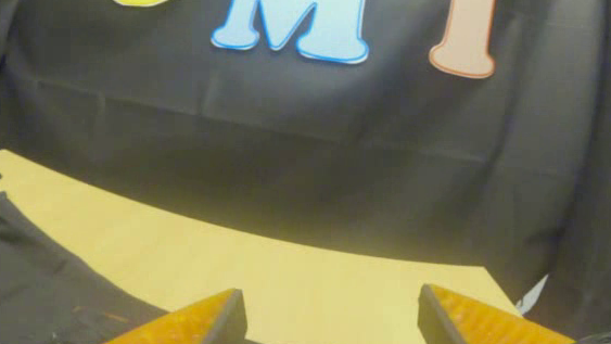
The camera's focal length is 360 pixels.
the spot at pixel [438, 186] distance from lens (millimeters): 734
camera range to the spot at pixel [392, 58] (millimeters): 708
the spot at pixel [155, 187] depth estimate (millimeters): 859
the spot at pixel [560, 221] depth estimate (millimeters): 657
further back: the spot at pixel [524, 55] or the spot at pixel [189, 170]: spot at pixel [189, 170]
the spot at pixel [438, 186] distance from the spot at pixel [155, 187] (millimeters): 682
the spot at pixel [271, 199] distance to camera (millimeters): 821
